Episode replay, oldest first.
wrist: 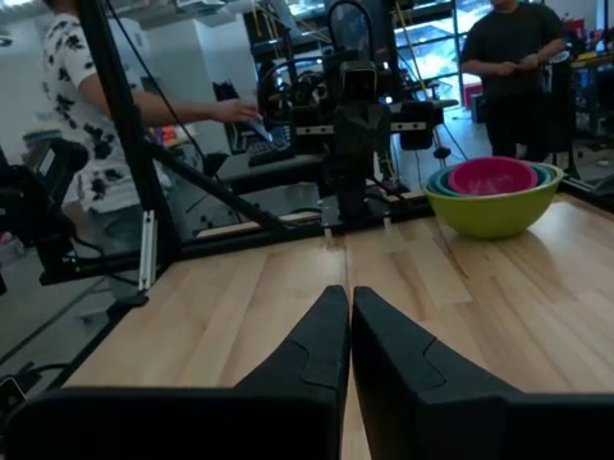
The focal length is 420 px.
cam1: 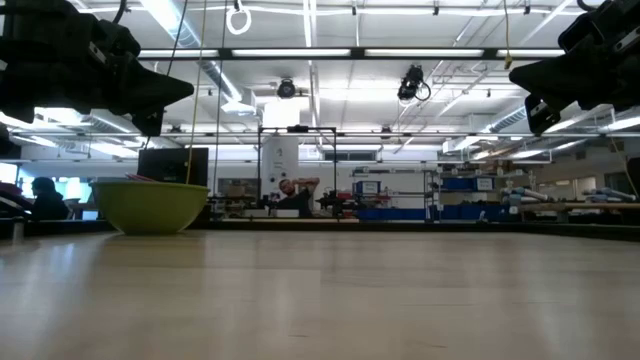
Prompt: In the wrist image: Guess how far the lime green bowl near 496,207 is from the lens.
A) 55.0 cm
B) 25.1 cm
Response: A)

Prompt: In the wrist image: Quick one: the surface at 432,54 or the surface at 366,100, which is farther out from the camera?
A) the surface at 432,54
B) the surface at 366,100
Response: A)

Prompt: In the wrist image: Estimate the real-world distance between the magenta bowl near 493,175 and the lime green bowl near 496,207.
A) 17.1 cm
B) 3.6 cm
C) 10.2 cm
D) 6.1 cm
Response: C)

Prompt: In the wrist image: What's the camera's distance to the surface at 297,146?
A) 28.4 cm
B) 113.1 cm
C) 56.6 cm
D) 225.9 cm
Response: C)

